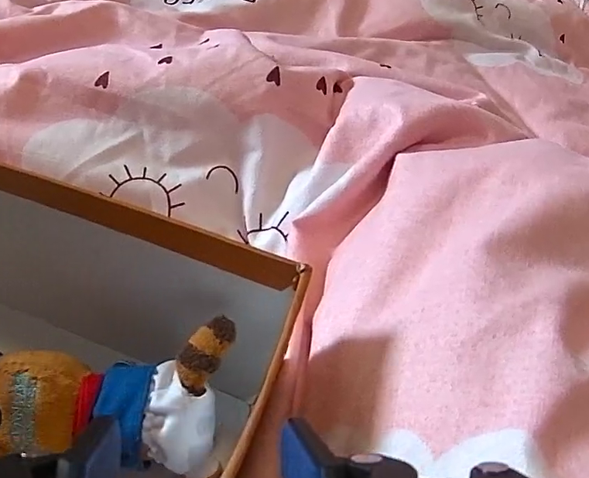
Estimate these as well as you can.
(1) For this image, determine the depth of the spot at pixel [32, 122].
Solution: 0.37 meters
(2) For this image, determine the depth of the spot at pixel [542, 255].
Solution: 0.25 meters
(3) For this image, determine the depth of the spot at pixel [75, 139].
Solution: 0.37 meters
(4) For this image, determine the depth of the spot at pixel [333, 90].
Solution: 0.42 meters
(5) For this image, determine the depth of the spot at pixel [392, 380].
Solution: 0.21 meters
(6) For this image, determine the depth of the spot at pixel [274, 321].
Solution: 0.24 meters
